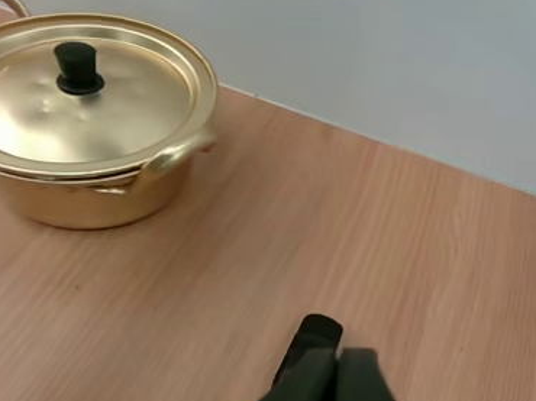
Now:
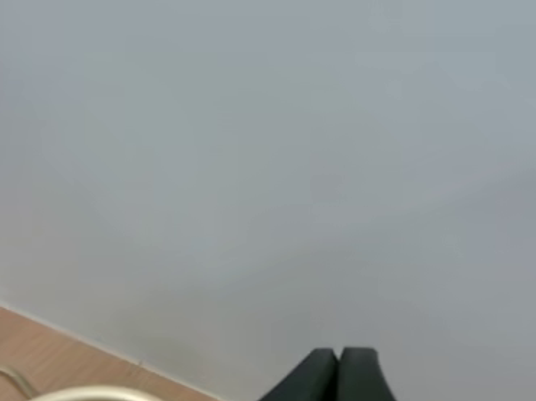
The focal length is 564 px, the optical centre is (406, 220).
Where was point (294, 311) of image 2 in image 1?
out of view
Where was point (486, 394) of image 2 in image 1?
[435, 19]
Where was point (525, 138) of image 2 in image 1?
out of view
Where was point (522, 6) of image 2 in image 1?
out of view
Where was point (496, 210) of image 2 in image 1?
out of view
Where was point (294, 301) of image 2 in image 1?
out of view
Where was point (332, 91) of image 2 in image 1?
out of view
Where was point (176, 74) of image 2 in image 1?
out of view
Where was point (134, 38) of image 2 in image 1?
out of view
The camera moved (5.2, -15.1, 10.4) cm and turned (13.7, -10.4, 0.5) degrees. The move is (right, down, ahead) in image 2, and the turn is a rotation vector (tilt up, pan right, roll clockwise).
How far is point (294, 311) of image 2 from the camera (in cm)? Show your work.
Same point in image 1: out of view, so can't triangulate
Depth ≈ 35.5 cm
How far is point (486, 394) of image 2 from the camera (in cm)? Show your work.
Same point in image 1: (435, 19)
Lens distortion: small
Corrected for the turn = (435, 19) rotated by (-13.7, 10.4, -0.5) degrees = (535, 158)
Disparity in y = 158 − 394 = -236 px
Pixels from centre = 158 − 220 = -62 px
Depth = (focal length × move down − pixels from centre × move ahead) / disparity = (564 × (-15.1) − (-62) × 10.4) / (-236) = (-8516.4 − (-644.8)) / (-236) = -7871.6 / (-236) = 33.4 cm
